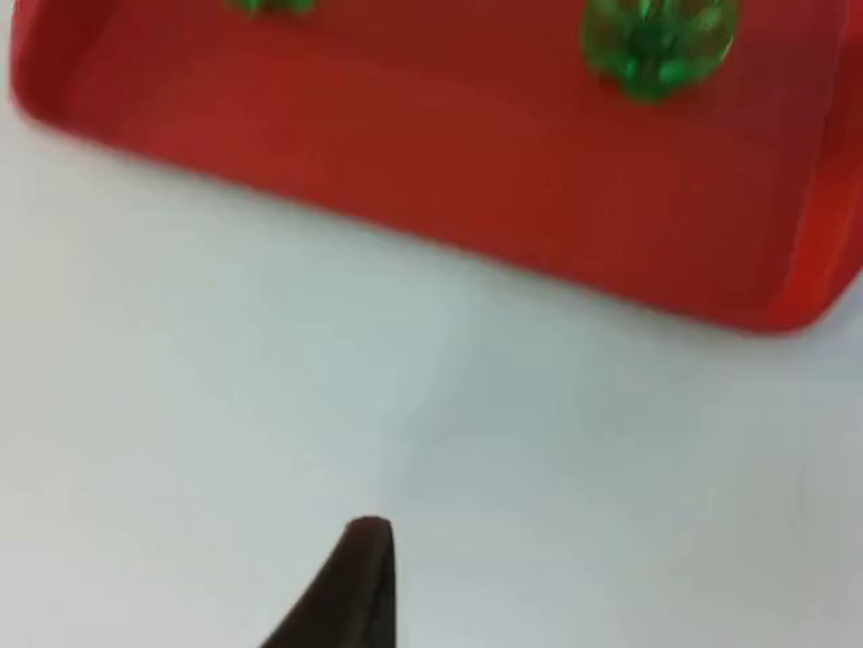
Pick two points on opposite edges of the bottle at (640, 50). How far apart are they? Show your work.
Real size ≈ 5.8 cm
Edge pixels: (583, 50), (728, 50)
Size in pixels = 728 - 583 = 145 px
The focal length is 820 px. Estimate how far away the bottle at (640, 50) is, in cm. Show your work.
Depth = focal length × real size / size in pixels = 820 × 5.8 / 145 = 32.8 cm
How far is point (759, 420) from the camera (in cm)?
31.1
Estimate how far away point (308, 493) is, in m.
0.31
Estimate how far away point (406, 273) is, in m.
0.34
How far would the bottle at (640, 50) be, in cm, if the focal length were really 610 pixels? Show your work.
Depth = focal length × real size / size in pixels = 610 × 5.8 / 145 = 24.4 cm
